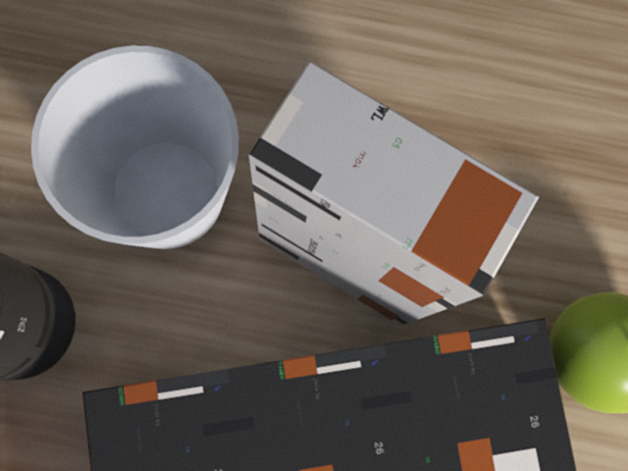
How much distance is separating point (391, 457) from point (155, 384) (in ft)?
0.36

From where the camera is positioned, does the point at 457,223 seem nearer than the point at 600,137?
Yes

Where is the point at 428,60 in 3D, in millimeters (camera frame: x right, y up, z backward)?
(66, 101, -457)

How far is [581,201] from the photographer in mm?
447

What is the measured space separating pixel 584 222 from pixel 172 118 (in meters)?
0.23

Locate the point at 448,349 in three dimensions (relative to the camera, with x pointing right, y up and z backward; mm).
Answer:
(62, -53, -366)

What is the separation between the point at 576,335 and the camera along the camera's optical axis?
1.273ft

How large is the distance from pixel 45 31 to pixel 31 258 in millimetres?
130

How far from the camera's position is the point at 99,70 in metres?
0.35

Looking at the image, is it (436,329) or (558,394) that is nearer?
(558,394)

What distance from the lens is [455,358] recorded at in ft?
1.20

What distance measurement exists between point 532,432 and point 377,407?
0.236 ft

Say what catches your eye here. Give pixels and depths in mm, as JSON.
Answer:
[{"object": "box", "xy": [380, 201], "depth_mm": 260}]

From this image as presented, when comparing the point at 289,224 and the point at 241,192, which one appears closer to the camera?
the point at 289,224

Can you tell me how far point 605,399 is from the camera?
0.38m

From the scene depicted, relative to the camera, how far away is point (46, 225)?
16.96 inches

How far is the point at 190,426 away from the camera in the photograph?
354mm

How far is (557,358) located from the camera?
397mm
